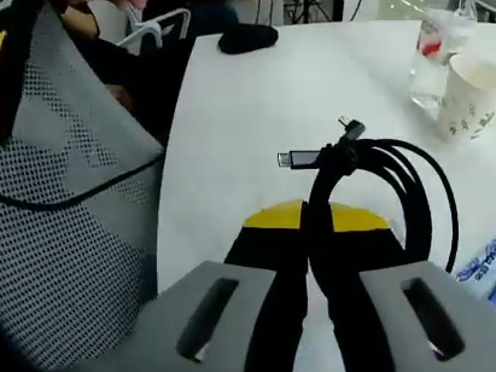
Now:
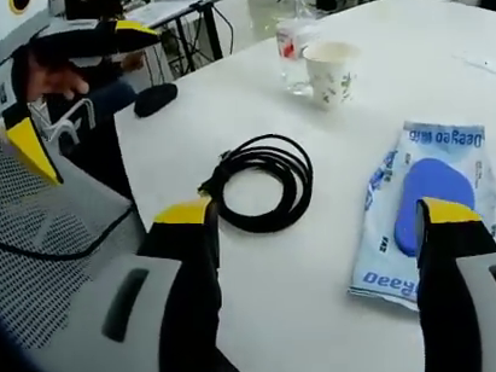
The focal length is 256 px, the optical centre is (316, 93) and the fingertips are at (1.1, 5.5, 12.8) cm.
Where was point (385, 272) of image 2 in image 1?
out of view
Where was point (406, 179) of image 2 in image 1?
out of view
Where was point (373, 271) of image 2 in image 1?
out of view
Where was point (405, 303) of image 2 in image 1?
out of view
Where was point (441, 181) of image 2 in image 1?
out of view
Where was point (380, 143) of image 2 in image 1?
[489, 217]
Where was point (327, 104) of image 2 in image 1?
[451, 137]
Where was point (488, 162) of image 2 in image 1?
out of view
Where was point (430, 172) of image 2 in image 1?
out of view
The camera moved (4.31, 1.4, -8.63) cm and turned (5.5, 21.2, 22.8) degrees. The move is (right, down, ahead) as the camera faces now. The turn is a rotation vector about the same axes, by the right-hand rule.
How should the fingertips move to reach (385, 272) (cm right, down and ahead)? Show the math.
Match in image 1: out of view, so can't triangulate
Depth by eye ≈ 15.6 cm
Right of the camera ≈ 5.3 cm
Down from the camera ≈ 13.7 cm
From the fingertips = (right, down, depth) - fingertips = (5.3, 13.7, 15.6) - (1.1, 5.5, 12.8) = (4.2, 8.2, 2.8) cm
Between the fingers? no
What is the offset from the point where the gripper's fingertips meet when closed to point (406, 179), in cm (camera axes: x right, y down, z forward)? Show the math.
Match in image 1: out of view, so can't triangulate
Depth by eye ≈ 23.8 cm
Right of the camera ≈ 9.1 cm
Down from the camera ≈ 8.7 cm
From the fingertips = (right, down, depth) - fingertips = (9.1, 8.7, 23.8) - (1.1, 5.5, 12.8) = (8.0, 3.2, 11.0) cm
Between the fingers? no
